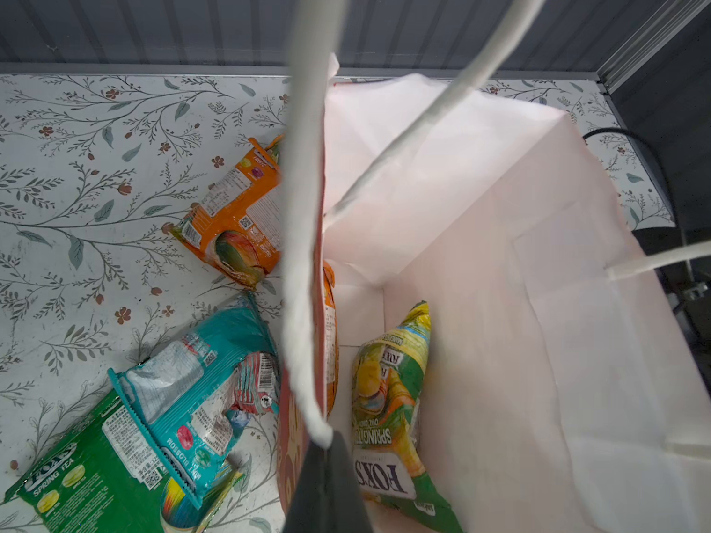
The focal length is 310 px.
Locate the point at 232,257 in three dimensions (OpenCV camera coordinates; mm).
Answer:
(-137, -9, 335)

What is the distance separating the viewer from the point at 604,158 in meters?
0.589

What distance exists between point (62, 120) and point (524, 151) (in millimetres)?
522

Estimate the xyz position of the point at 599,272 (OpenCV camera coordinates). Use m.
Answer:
(0.109, 0.003, 0.154)

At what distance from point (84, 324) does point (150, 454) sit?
0.493 ft

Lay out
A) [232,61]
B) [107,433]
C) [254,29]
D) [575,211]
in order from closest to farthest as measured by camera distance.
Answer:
[575,211]
[107,433]
[254,29]
[232,61]

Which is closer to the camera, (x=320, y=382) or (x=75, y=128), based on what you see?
(x=320, y=382)

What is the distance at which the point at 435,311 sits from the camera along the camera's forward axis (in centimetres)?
28.2

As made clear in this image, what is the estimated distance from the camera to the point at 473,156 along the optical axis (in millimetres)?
180

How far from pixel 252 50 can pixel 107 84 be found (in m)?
0.215

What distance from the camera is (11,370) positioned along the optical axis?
27.5 centimetres

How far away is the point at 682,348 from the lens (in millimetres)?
130

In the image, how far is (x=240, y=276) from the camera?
13.02 inches

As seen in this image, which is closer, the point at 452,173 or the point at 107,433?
the point at 452,173

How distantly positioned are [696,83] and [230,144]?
782 millimetres

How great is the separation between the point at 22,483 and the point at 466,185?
0.403 m

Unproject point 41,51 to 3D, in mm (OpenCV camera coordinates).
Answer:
(-447, -286, 408)

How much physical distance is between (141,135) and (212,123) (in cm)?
9.3

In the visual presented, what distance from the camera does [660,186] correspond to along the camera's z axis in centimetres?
65.0

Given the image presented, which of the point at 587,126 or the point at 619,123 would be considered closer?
the point at 587,126

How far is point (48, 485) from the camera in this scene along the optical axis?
0.235 m

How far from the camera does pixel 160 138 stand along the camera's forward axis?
40.0cm

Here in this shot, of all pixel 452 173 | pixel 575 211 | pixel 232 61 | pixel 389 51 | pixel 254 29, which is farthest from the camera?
pixel 389 51
